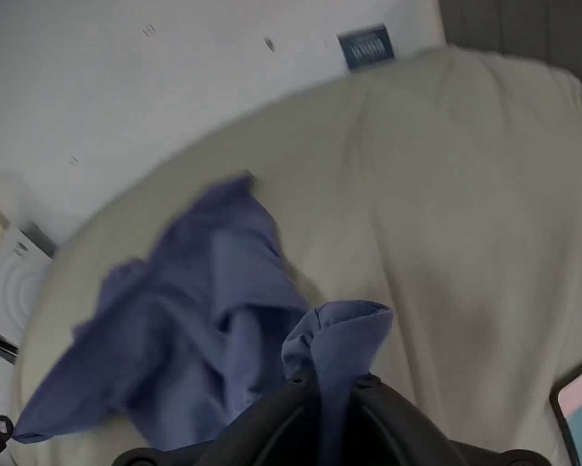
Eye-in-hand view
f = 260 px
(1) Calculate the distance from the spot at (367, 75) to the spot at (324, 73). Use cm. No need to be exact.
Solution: 29 cm
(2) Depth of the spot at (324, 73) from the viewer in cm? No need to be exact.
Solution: 82 cm
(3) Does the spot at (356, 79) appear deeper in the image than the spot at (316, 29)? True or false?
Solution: False
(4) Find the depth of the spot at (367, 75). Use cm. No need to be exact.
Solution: 59 cm
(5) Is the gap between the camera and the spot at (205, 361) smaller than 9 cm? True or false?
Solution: False
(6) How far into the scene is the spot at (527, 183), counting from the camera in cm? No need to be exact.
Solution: 19 cm
